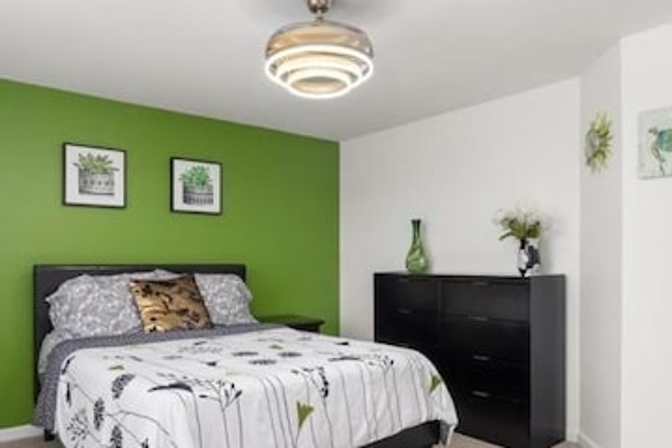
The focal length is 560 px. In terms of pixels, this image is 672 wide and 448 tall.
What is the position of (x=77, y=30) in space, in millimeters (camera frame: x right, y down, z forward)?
(-1326, -978, 2878)

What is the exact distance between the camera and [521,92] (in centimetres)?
405

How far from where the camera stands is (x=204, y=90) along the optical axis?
12.8 feet

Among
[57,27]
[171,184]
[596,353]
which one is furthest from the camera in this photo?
[171,184]

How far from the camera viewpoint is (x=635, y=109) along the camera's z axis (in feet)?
10.0

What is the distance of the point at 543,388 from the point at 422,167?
2081 mm

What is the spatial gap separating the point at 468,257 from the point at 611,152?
139 centimetres

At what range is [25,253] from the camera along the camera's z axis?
11.8 feet

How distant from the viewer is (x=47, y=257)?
368cm

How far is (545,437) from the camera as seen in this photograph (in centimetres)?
344

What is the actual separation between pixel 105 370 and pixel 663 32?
3.17 m

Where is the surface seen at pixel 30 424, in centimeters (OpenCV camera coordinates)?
(-202, 133, 352)

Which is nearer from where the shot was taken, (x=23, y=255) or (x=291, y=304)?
(x=23, y=255)

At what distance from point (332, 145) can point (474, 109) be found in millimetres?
1604

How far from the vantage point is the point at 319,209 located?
211 inches

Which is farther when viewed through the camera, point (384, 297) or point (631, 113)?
point (384, 297)

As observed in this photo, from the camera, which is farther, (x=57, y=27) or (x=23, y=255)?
(x=23, y=255)

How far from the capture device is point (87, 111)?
12.9ft

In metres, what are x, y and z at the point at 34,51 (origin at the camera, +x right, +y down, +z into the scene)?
(-1.69, -0.96, 3.14)

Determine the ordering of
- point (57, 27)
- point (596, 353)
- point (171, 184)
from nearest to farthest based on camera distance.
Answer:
1. point (57, 27)
2. point (596, 353)
3. point (171, 184)

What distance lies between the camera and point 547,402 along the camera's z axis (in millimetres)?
3485

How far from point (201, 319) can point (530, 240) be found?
2.25m

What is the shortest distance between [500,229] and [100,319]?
2.82 m
